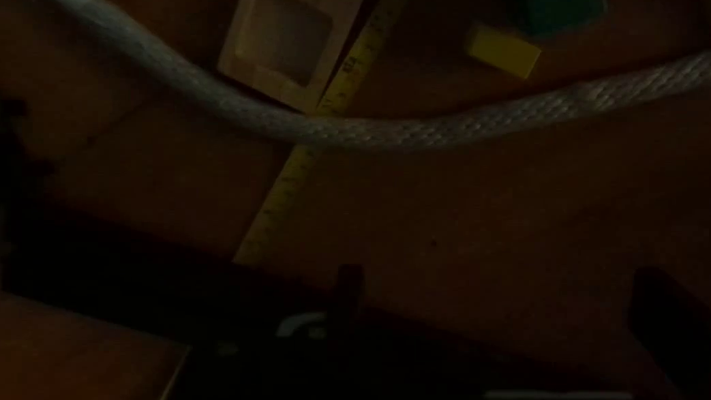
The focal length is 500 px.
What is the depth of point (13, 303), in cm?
33.8
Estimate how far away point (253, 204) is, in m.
0.307
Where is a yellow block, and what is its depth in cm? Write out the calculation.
Pixel: (503, 52)
Edges: (468, 34), (535, 64)
Size in the image = √((535 − 468)² + (64 − 34)²) = 73 px
True size ≈ 3.6 cm
Distance from the camera = focal length × true size / size in the image = 500 × 3.6 / 73 = 24.7 cm
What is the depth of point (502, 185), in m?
0.304
